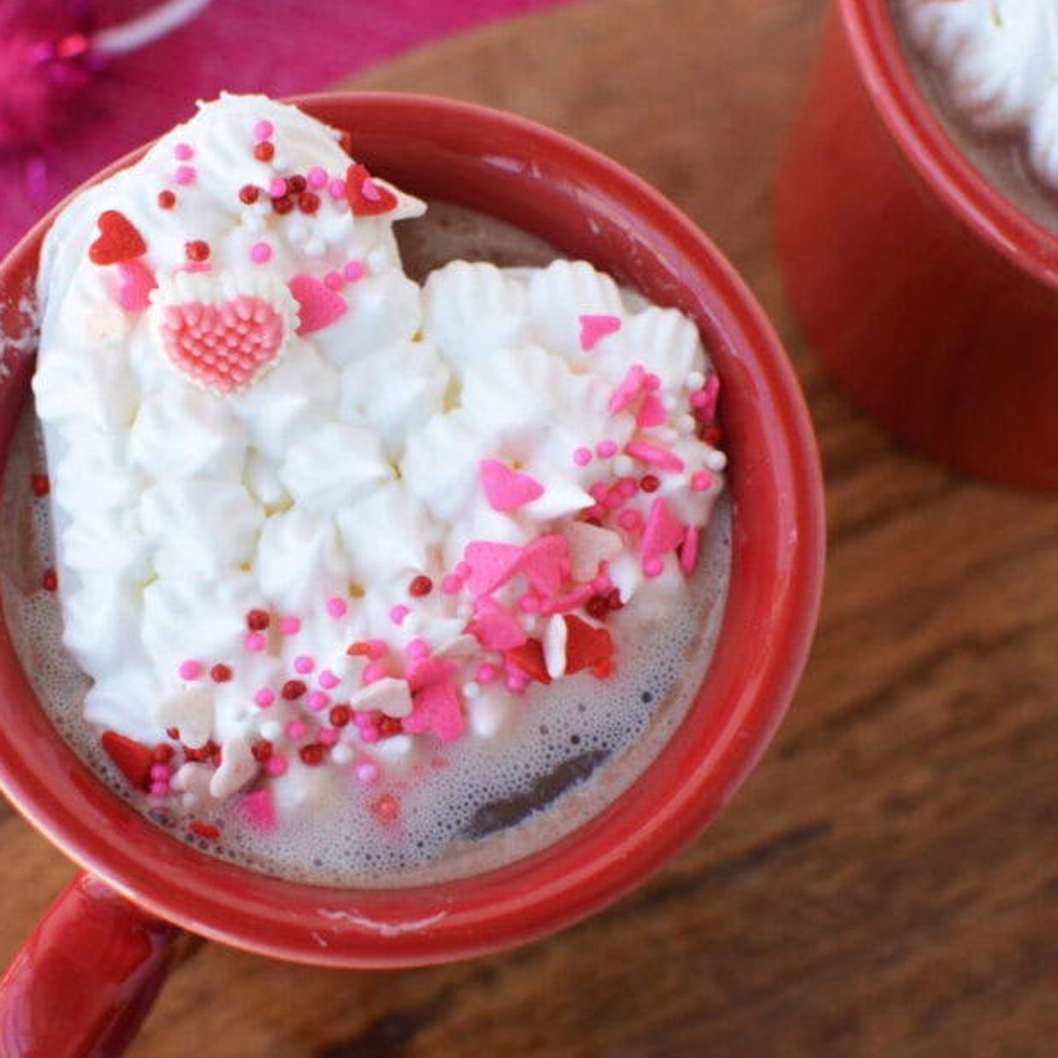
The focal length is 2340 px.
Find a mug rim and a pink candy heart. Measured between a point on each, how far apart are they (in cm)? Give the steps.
Mug rim: at (528, 877), depth ≈ 21.9 cm
Pink candy heart: at (222, 340), depth ≈ 21.7 cm
Offset across the image ≈ 5.8 cm
Depth offset = 21.9 − 21.7 = 0.2 cm
Distance = √(offset across the image² + depth offset²) = √(5.8² + 0.2²) = 5.8 cm
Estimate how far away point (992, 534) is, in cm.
26.4
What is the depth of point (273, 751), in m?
0.22
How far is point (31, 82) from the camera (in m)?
0.30
